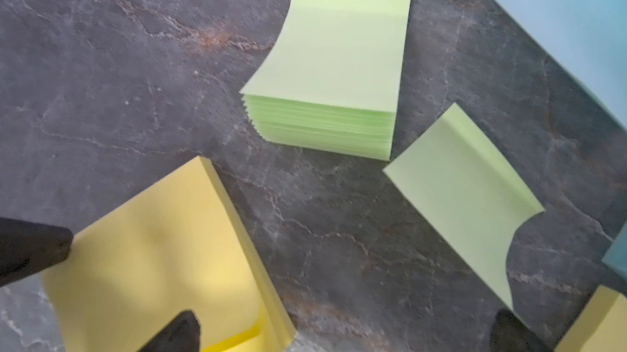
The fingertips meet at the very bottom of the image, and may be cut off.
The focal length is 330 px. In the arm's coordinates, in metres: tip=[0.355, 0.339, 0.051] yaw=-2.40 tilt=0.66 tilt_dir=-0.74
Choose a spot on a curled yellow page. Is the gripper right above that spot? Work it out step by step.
Curled yellow page: at (195, 274)
Spot straight below the gripper: (349, 299)
Offset right in the image ≈ -0.059 m
Offset up in the image ≈ 0.009 m
Image right, in the arm's axes = (cos(yaw), sin(yaw)) = (cos(-2.40), sin(-2.40)) = (-0.737, -0.675)
Image up, in the arm's axes = (-sin(yaw), cos(yaw)) = (0.675, -0.737)
Move = offset right · image right + offset up · image up = -0.059 · (-0.737, -0.675) + 0.009 · (0.675, -0.737) = (0.050, 0.033) m
Target = tip + move = (0.355, 0.339) + (0.050, 0.033) = (0.405, 0.372) m
Length of the move = √(0.050² + 0.033²) = 0.060 m
Lined up (within 0.02 m)? 0.060 ≥ 0.02, so no
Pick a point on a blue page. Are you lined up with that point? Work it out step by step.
Blue page: at (613, 48)
Spot straight below the gripper: (349, 299)
Offset right in the image ≈ 0.107 m
Offset up in the image ≈ 0.093 m
Image right, in the arm's axes = (cos(yaw), sin(yaw)) = (cos(-2.40), sin(-2.40)) = (-0.737, -0.675)
Image up, in the arm's axes = (-sin(yaw), cos(yaw)) = (0.675, -0.737)
Move = offset right · image right + offset up · image up = 0.107 · (-0.737, -0.675) + 0.093 · (0.675, -0.737) = (-0.016, -0.141) m
Target = tip + move = (0.355, 0.339) + (-0.016, -0.141) = (0.339, 0.198) m
Length of the move = √((-0.016)² + (-0.141)²) = 0.142 m
Lined up (within 0.02 m)? 0.142 ≥ 0.02, so no
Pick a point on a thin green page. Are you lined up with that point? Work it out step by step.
Thin green page: at (452, 173)
Spot straight below the gripper: (349, 299)
Offset right in the image ≈ 0.043 m
Offset up in the image ≈ 0.046 m
Image right, in the arm's axes = (cos(yaw), sin(yaw)) = (cos(-2.40), sin(-2.40)) = (-0.737, -0.675)
Image up, in the arm's axes = (-sin(yaw), cos(yaw)) = (0.675, -0.737)
Move = offset right · image right + offset up · image up = 0.043 · (-0.737, -0.675) + 0.046 · (0.675, -0.737) = (-0.001, -0.063) m
Target = tip + move = (0.355, 0.339) + (-0.001, -0.063) = (0.354, 0.276) m
Length of the move = √((-0.001)² + (-0.063)²) = 0.063 m
Lined up (within 0.02 m)? 0.063 ≥ 0.02, so no
